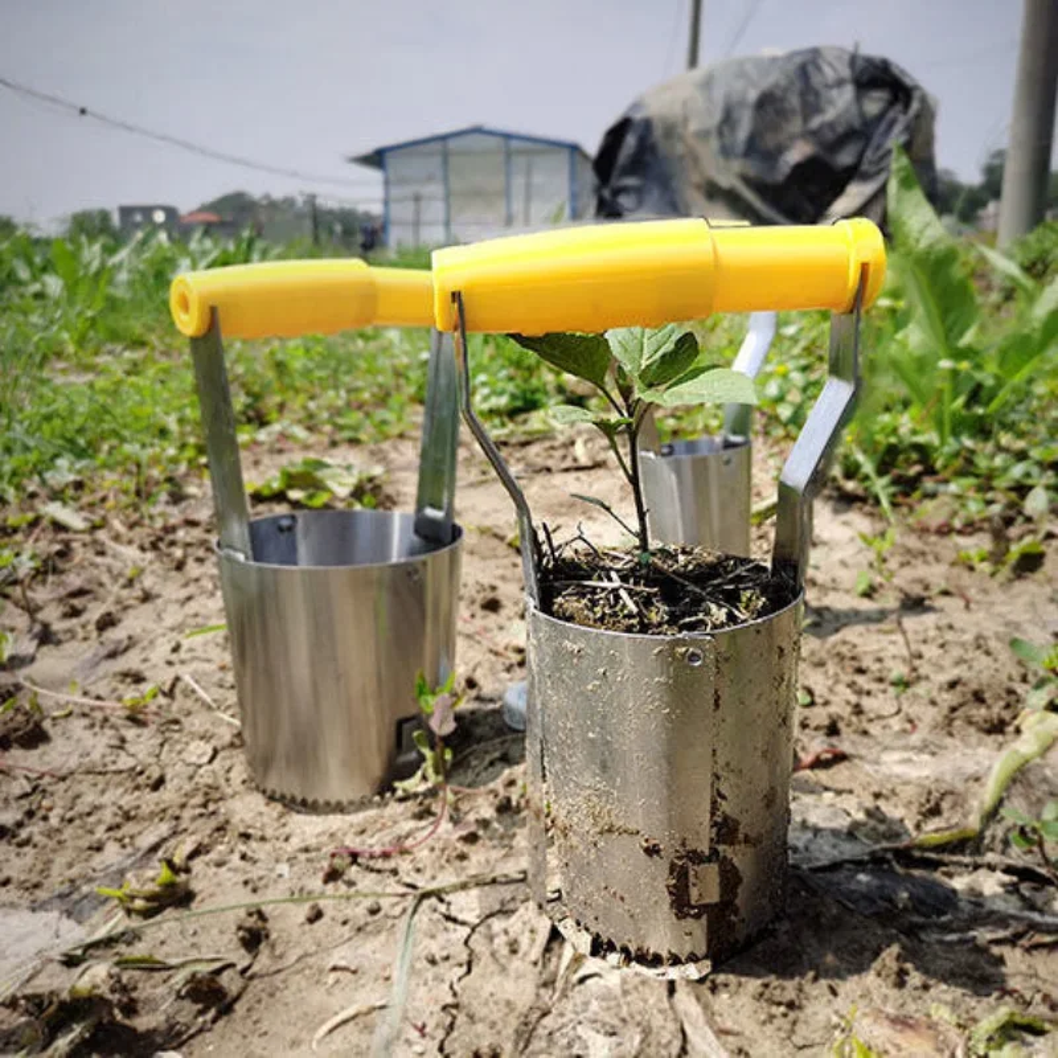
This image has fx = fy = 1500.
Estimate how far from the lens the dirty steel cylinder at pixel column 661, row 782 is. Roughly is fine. Maybe 45 cm.
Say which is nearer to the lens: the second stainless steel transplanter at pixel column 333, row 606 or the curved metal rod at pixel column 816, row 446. Pretty sure it's the curved metal rod.
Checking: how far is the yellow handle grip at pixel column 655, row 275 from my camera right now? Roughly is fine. 43 cm or so.
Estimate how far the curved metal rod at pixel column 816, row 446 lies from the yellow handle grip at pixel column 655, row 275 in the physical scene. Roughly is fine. Around 8 cm.
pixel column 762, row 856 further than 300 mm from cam Yes.
